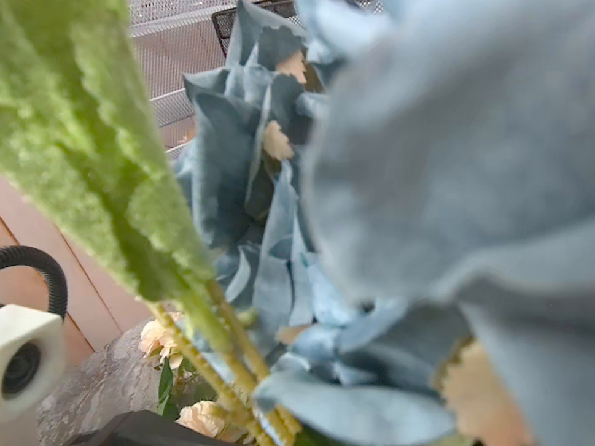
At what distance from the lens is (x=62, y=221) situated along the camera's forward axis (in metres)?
0.074

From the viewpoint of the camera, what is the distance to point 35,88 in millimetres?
72

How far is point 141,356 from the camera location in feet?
2.207

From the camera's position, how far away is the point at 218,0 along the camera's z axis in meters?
0.720

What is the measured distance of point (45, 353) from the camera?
0.598 feet

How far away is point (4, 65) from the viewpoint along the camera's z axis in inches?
2.80

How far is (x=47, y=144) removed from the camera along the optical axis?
71 mm

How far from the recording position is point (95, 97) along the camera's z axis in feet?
0.235
